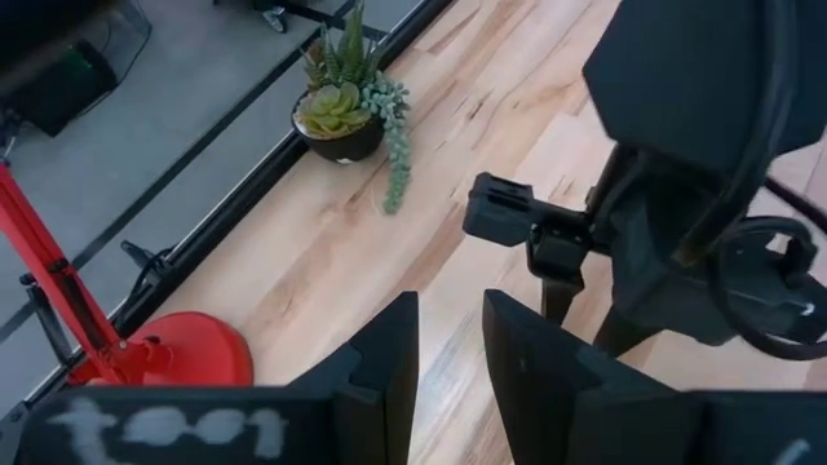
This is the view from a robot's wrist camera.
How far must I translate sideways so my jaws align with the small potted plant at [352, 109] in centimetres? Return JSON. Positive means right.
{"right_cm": -7.5}

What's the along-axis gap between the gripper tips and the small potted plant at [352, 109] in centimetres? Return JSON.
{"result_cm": 33.8}

